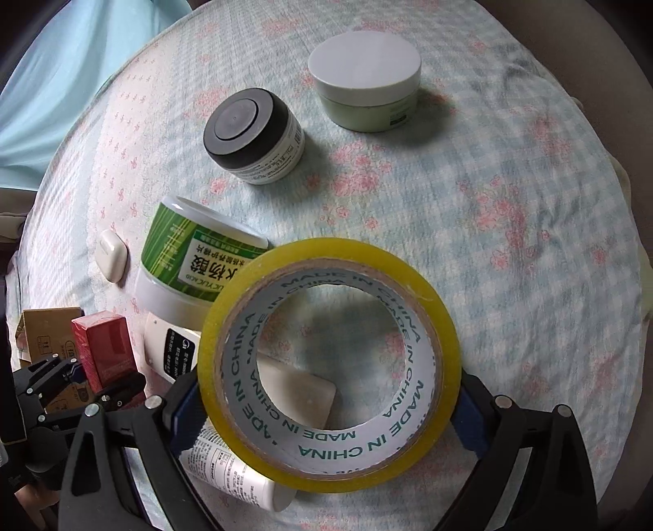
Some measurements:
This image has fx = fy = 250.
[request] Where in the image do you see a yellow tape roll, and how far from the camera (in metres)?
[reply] (327, 360), 0.156m
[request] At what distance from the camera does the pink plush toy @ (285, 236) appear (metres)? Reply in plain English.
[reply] I can't tell, because I don't see any pink plush toy.
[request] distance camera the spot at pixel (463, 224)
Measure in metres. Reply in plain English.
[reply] It's about 0.137m away.
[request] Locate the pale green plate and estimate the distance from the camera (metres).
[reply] I can't answer that: there isn't a pale green plate in the photo.
